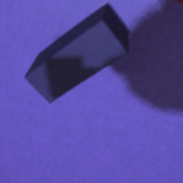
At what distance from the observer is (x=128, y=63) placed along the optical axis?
9.91 inches

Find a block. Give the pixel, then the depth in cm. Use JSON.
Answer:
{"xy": [79, 54], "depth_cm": 20.0}

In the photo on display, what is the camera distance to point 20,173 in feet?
1.213

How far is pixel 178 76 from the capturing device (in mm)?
253

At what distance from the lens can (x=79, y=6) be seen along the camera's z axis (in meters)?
0.226

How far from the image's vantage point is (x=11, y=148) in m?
0.340
